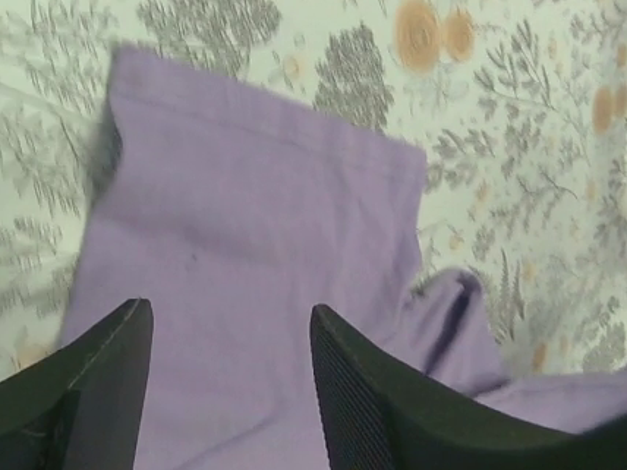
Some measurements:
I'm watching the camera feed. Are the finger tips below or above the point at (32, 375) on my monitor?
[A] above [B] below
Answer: [A]
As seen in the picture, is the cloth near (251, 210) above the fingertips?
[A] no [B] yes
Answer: [B]
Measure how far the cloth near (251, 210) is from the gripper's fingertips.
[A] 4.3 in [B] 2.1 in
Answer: [A]
